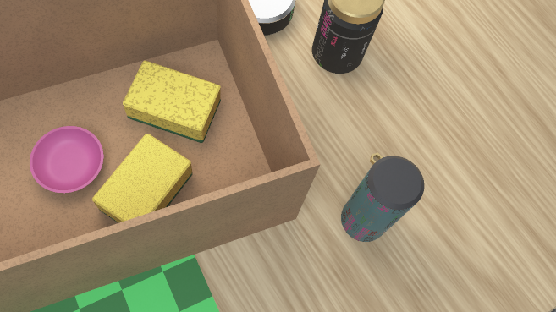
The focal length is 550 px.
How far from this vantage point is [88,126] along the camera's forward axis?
2.116 ft

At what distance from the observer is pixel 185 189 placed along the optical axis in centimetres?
62.6

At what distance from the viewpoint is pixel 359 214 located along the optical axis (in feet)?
1.842

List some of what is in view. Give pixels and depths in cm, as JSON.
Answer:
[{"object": "bowl", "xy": [66, 159], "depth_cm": 62.3}, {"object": "sponge", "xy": [173, 101], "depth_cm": 62.7}, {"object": "jar", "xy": [348, 22], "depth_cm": 60.8}]

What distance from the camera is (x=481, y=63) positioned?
732 mm

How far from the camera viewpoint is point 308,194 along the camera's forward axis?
641mm

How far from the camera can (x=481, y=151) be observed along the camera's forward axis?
683 mm

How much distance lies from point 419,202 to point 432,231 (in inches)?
1.43

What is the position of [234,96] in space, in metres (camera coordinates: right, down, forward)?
(-0.053, -0.072, 0.678)

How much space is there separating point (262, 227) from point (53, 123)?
0.905 feet

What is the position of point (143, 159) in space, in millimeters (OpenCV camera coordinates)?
(-146, 4, 596)

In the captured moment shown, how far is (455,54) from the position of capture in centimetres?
73.4

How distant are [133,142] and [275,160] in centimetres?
17.3

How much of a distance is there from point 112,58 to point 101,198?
7.16 inches

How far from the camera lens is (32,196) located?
0.607 meters
